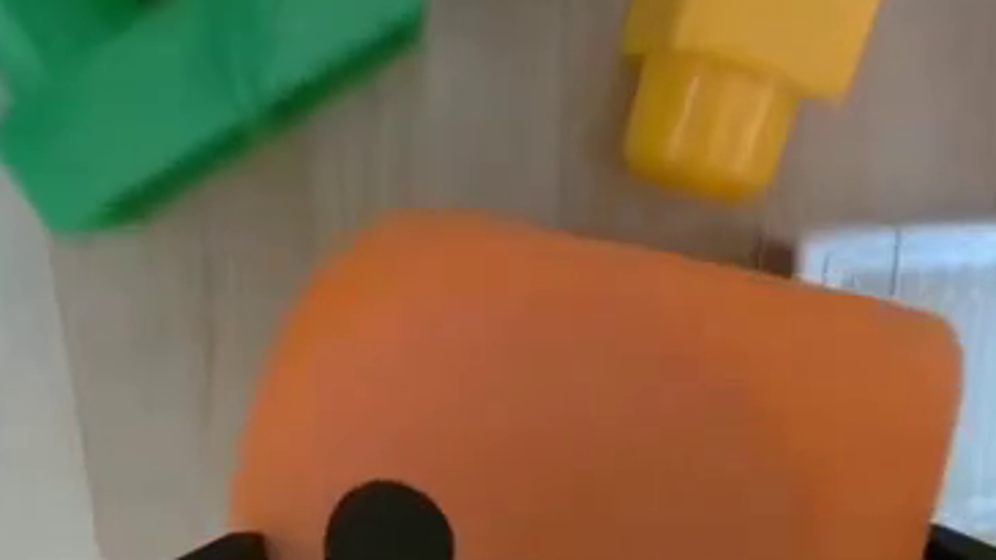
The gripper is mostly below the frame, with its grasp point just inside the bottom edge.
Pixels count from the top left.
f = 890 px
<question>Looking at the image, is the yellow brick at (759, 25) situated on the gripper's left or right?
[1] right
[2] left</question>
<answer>1</answer>
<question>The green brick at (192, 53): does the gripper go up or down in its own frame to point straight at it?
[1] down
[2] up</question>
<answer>2</answer>
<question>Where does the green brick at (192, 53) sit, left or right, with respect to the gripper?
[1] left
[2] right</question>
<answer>1</answer>
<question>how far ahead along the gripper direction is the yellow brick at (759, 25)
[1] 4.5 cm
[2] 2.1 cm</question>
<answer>1</answer>
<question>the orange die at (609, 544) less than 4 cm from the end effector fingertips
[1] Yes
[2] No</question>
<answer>1</answer>
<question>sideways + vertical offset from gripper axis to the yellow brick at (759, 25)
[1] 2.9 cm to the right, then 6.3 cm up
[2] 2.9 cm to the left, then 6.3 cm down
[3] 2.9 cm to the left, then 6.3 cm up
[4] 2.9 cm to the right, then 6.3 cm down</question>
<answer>1</answer>
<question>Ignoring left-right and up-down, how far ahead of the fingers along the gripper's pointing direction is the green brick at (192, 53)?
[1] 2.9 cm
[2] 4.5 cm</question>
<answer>1</answer>
